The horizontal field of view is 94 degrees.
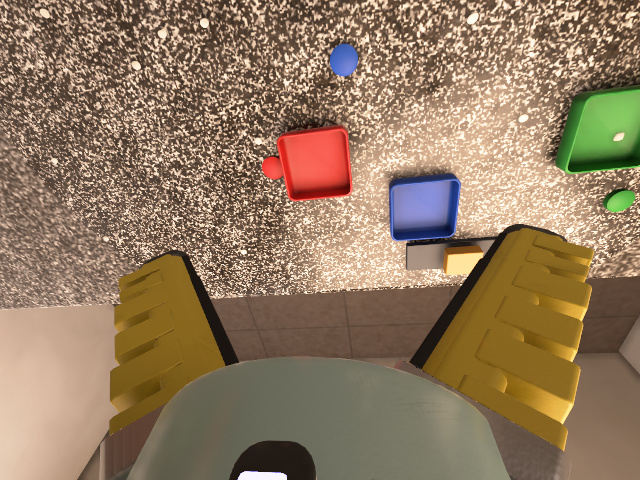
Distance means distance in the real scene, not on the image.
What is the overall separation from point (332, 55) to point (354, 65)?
0.027 metres

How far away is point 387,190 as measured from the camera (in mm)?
425

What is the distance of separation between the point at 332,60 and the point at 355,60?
0.085 feet

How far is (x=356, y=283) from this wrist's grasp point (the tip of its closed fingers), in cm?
41.4

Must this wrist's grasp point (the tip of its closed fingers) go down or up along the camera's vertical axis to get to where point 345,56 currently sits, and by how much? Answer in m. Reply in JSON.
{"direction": "up", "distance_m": 0.218}

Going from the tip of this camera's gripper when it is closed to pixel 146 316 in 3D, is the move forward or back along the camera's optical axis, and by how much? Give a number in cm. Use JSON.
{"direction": "back", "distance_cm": 3.1}

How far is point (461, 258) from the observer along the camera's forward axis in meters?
0.438

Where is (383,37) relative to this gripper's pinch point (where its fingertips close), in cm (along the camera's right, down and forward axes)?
(6.4, -23.7, 21.2)

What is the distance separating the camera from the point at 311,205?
1.468 ft

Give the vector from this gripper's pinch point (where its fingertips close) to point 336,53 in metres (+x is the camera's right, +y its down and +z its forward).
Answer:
(0.012, -0.221, 0.215)

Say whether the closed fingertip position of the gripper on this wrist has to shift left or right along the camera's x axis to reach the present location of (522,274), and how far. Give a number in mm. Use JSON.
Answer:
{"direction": "right", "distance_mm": 46}

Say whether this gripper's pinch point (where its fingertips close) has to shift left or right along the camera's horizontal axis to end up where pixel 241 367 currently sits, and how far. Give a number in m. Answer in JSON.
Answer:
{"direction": "left", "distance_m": 0.019}

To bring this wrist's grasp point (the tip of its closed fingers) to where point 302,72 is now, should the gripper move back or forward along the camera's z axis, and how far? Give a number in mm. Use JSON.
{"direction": "forward", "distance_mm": 236}

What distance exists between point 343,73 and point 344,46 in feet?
0.086

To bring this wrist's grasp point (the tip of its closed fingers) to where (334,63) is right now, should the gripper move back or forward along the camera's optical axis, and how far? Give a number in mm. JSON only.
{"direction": "forward", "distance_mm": 220}

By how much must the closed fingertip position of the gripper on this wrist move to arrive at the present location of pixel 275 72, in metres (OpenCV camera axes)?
(-0.060, -0.213, 0.239)

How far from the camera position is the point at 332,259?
498 millimetres

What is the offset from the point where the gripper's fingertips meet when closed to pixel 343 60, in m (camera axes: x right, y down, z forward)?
(0.020, -0.215, 0.218)

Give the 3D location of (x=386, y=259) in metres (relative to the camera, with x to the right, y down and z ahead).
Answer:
(0.110, 0.032, 0.490)

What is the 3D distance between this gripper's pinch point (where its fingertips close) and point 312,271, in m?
0.401
